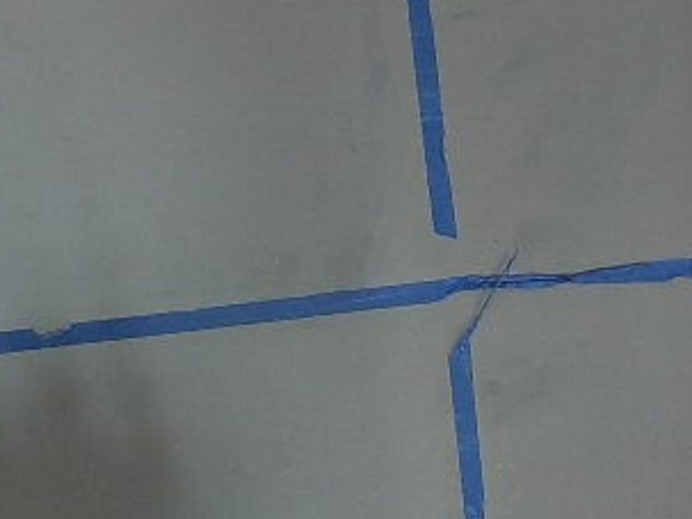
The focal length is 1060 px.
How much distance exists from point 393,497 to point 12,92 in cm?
24.9

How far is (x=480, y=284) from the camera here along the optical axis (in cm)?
47.4

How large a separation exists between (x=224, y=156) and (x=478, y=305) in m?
0.131

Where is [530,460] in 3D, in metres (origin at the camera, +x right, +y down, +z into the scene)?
(0.084, 0.091, 0.484)

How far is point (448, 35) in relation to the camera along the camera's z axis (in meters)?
0.461

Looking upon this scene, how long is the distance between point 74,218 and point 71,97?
53mm

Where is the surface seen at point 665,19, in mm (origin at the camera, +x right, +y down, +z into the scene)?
(139, -104, 460)

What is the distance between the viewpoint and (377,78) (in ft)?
1.520

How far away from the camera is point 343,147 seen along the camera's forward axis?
1.531 ft

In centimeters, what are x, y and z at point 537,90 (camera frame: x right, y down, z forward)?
(8.4, -7.4, 46.4)

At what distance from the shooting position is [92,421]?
482 millimetres

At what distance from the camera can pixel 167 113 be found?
465 millimetres

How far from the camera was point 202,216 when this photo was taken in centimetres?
47.0

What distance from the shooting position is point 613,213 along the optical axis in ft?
1.542

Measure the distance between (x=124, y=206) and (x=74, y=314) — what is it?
0.177 feet

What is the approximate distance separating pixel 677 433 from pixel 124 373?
251 millimetres

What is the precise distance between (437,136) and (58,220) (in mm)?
172

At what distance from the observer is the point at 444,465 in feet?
1.588
